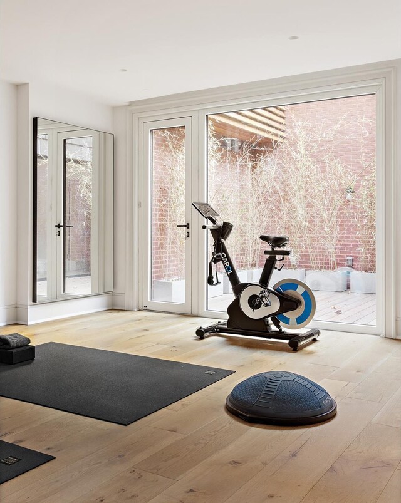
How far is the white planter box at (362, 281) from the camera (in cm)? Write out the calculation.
Edges: (349, 282), (376, 282)
Real size ≈ 25.4 cm
Size in the image = 376 − 349 = 27 px
Focal length ≈ 510 px
Distance = focal length × real size ÷ size in the image = 510 × 25.4 ÷ 27 = 479.8 cm
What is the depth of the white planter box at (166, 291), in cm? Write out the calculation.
Edges: (151, 292), (185, 292)
Real size ≈ 39.7 cm
Size in the image = 185 − 151 = 34 px
Distance = focal length × real size ÷ size in the image = 510 × 39.7 ÷ 34 = 595.5 cm
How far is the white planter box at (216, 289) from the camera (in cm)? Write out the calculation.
Edges: (222, 282), (208, 298)
Real size ≈ 24.3 cm
Size in the image = √((222 − 208)² + (298 − 282)²) = 21 px
Distance = focal length × real size ÷ size in the image = 510 × 24.3 ÷ 21 = 590.1 cm
